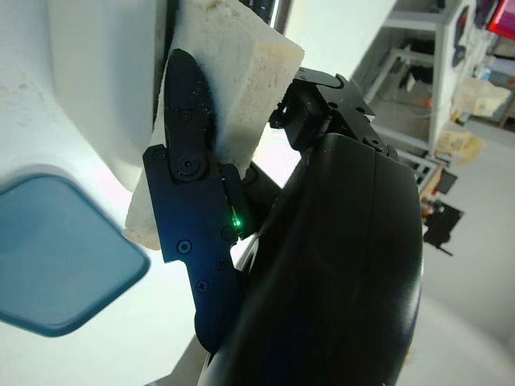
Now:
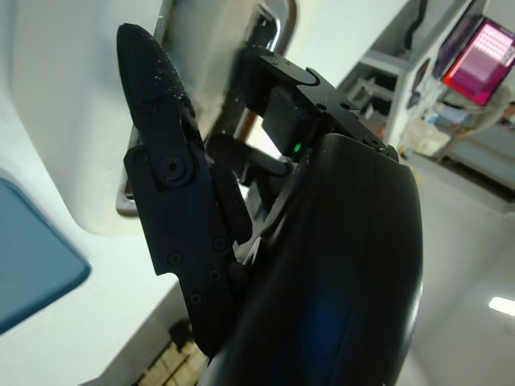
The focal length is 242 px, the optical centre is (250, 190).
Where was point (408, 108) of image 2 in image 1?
[454, 65]
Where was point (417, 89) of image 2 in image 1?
[460, 43]
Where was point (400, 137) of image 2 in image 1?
[451, 102]
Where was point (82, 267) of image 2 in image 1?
[142, 259]
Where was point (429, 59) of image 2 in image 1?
[467, 6]
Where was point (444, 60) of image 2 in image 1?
[485, 6]
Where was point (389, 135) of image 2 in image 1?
[437, 102]
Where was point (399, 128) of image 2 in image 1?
[448, 91]
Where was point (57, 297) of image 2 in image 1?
[123, 289]
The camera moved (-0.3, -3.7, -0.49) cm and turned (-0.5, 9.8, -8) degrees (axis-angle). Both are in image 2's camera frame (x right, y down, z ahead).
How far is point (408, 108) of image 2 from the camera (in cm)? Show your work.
In image 1: (454, 65)
Lens distortion: small
With the camera's turn undone = (454, 65) rotated by (0.5, -9.8, 8) degrees = (405, 101)
Shift in y = 101 − 108 = -7 px, too small to triangulate
Depth by eye ≈ 127.3 cm
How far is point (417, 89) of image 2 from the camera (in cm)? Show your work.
In image 1: (460, 43)
Lens distortion: too large to triangulate
Depth by eye ≈ 116.1 cm
